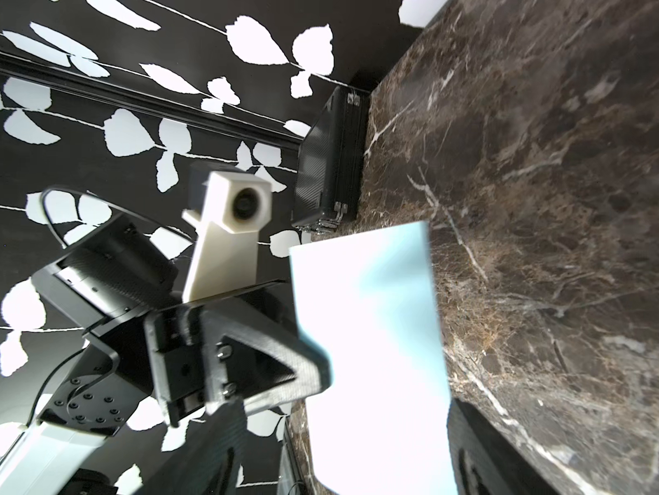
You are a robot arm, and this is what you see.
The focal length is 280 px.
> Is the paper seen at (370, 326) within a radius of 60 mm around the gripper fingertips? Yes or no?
Yes
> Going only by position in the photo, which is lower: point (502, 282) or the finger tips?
The finger tips
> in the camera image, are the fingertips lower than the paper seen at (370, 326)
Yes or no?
Yes
